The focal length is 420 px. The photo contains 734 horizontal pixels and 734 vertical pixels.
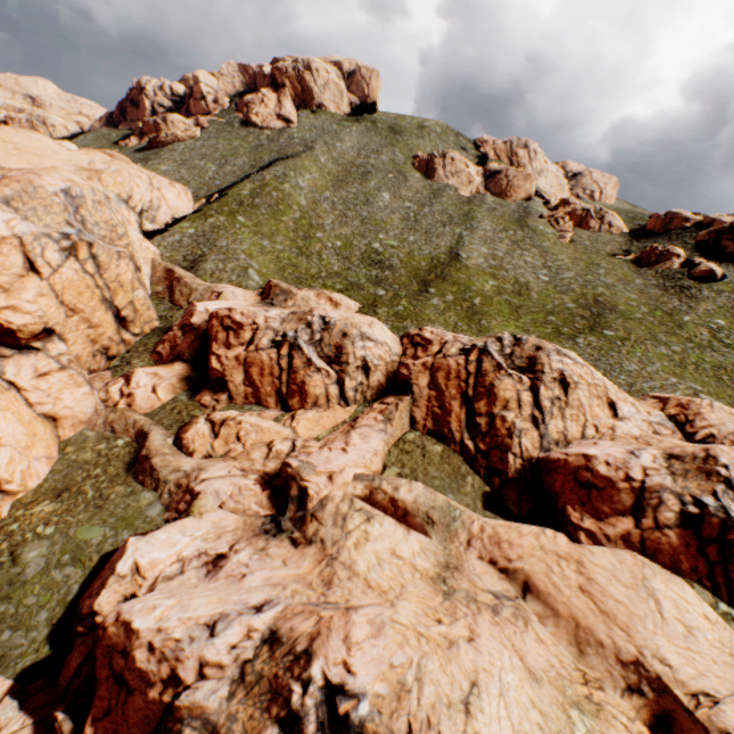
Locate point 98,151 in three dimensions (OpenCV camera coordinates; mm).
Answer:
(-34577, -27845, 53700)

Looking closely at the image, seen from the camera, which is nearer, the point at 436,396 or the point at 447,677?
the point at 447,677

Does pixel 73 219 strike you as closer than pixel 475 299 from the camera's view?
Yes

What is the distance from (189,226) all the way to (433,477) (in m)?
49.1

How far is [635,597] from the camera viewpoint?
21291 mm

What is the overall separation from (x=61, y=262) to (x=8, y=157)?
21482 mm

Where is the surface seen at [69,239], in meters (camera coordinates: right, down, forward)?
(-24.03, -10.37, 33.97)

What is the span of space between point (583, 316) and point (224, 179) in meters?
65.9

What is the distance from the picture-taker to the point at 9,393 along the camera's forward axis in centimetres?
3073

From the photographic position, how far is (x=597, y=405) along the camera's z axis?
33345 mm

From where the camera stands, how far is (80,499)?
90.6 feet

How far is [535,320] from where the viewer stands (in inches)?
1991

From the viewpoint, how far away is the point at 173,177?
77.7m

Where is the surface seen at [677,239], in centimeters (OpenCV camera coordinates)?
(4957, -2045, 6681)

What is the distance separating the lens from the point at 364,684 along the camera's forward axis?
14574mm

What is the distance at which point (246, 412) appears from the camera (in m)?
35.4

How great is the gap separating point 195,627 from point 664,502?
81.8 ft

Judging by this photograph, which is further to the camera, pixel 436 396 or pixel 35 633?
pixel 436 396

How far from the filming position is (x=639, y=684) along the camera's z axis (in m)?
18.4

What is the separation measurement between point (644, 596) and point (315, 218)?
61.7 meters

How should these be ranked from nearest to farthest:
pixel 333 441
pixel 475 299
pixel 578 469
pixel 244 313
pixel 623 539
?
1. pixel 623 539
2. pixel 578 469
3. pixel 333 441
4. pixel 244 313
5. pixel 475 299

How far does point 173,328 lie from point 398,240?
37.2 meters

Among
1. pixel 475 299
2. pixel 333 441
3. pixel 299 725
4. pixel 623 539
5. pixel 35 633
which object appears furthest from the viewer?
pixel 475 299
